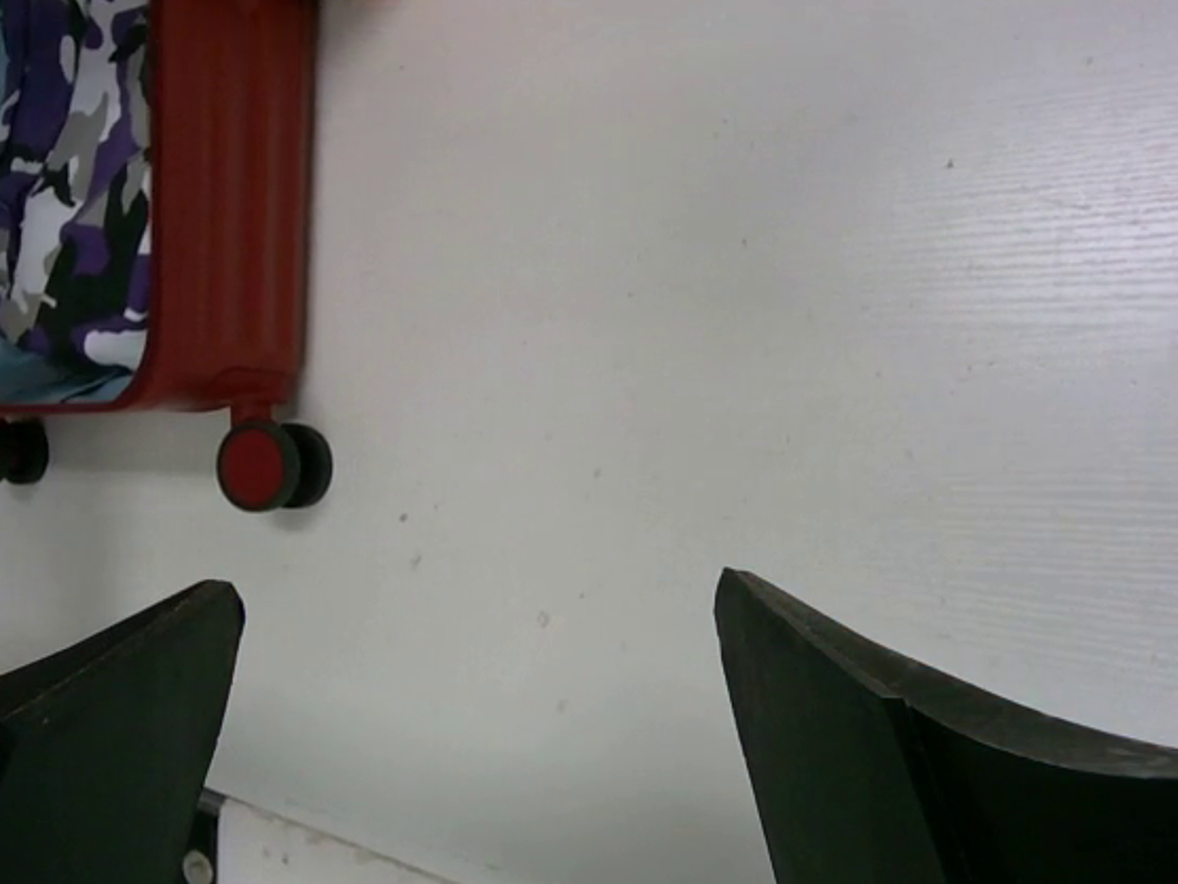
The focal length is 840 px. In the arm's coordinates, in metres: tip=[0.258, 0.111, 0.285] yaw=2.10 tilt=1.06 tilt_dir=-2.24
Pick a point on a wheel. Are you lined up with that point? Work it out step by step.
Wheel: pixel (273, 464)
Where the gripper would land, going straight down: (824, 563)
Offset right in the picture ~ -0.292 m
Offset up in the picture ~ 0.059 m
Picture right, in the arm's axes = (cos(yaw), sin(yaw)) = (cos(2.10), sin(2.10)) = (-0.505, 0.863)
Picture up, in the arm's axes = (-sin(yaw), cos(yaw)) = (-0.863, -0.505)
Move = offset right * picture right + offset up * picture up = -0.292 * (-0.505, 0.863) + 0.059 * (-0.863, -0.505) = (0.097, -0.282) m
Goal = tip + move = (0.258, 0.111) + (0.097, -0.282) = (0.355, -0.171) m
Length of the move = sqrt(0.097**2 + (-0.282)**2) = 0.298 m
Lined up (within 0.02 m)? 0.298 >= 0.02, so no
